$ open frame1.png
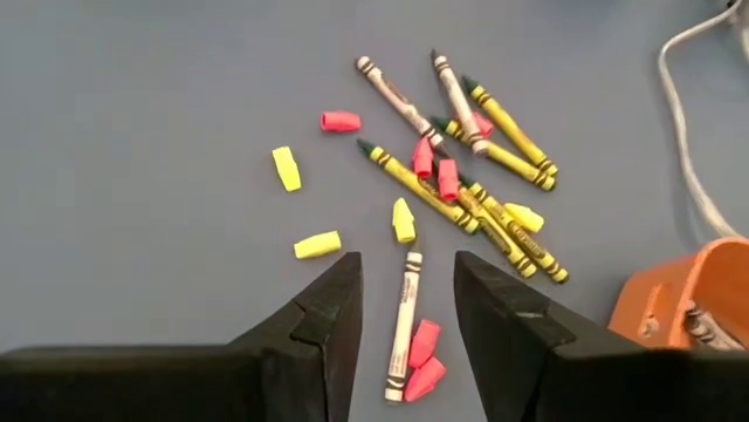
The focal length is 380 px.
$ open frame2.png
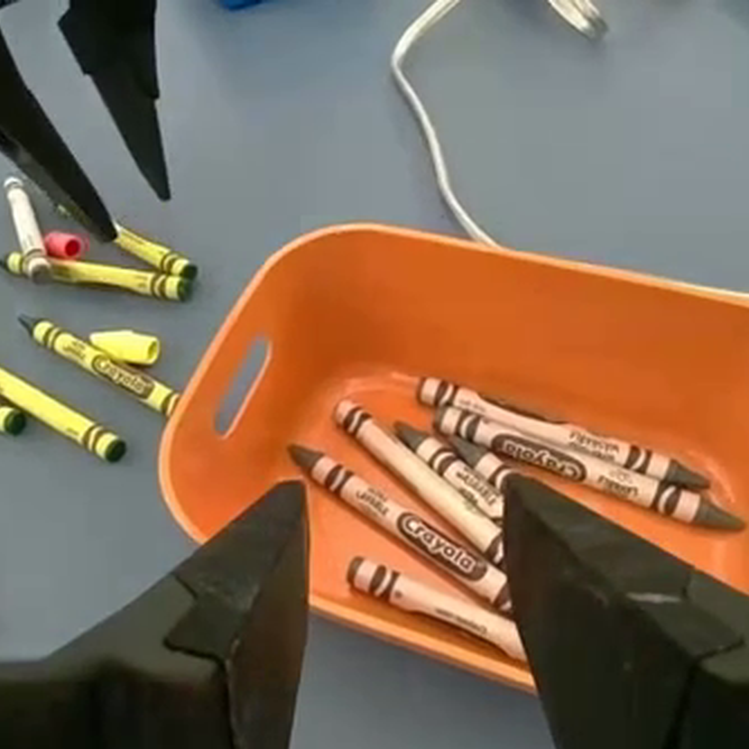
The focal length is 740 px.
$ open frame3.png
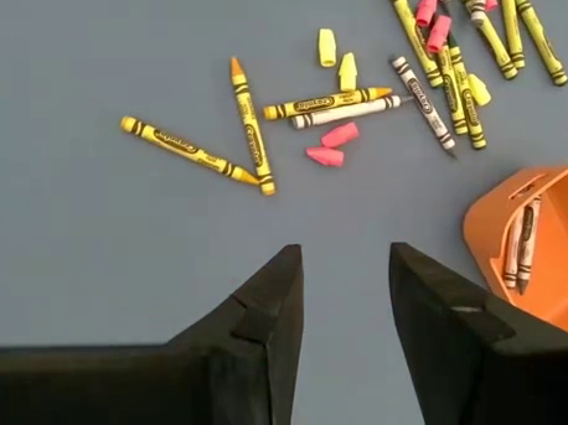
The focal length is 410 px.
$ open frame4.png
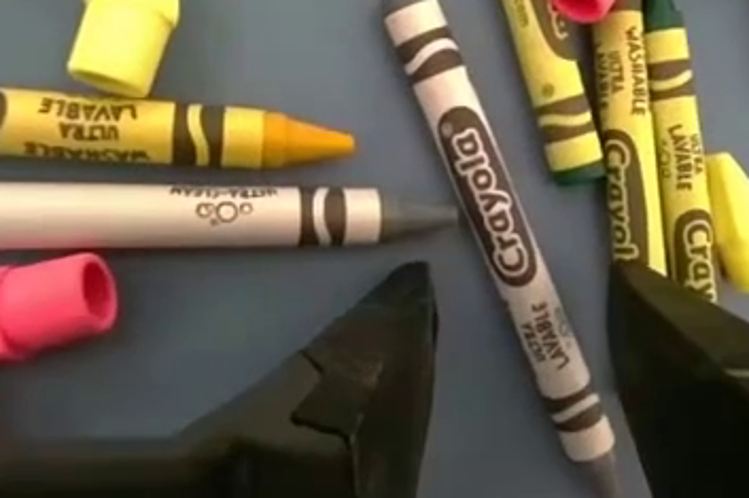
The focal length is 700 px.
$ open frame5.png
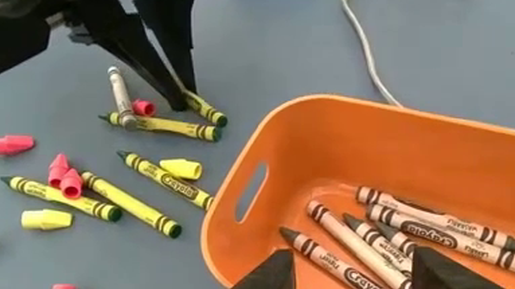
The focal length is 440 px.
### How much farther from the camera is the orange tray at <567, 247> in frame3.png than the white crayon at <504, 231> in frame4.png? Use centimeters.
23.6 cm.

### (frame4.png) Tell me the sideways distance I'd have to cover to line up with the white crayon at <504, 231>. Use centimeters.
Left: 0.2 cm.

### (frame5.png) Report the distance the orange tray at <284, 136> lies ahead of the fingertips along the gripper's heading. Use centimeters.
11.8 cm.

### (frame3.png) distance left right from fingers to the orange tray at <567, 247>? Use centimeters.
Right: 21.1 cm.

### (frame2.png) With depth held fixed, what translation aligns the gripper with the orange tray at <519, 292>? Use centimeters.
Right: 4.1 cm, then up: 1.2 cm.

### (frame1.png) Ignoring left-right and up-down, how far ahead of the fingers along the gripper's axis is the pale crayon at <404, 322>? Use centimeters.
7.4 cm.

